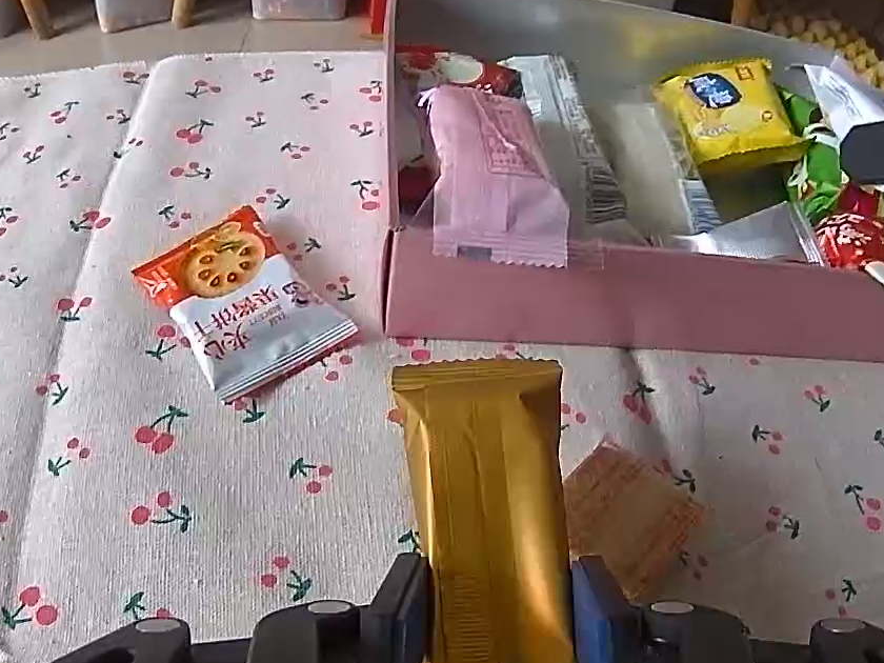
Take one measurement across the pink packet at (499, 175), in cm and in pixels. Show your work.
Actual span: about 3.4 cm
Edge pixels: (437, 180), (551, 172)
Span in pixels = sqrt((551 - 437)^2 + (180 - 172)^2) = 114 px
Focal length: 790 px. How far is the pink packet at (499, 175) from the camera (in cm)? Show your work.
Distance = focal length * actual span / span in pixels = 790 * 3.4 / 114 = 23.6 cm
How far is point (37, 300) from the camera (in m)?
0.242
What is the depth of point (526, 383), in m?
0.163
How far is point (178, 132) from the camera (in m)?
0.308
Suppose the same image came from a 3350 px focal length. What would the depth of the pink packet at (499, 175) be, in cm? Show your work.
Distance = focal length * actual span / span in pixels = 3350 * 3.4 / 114 = 99.9 cm
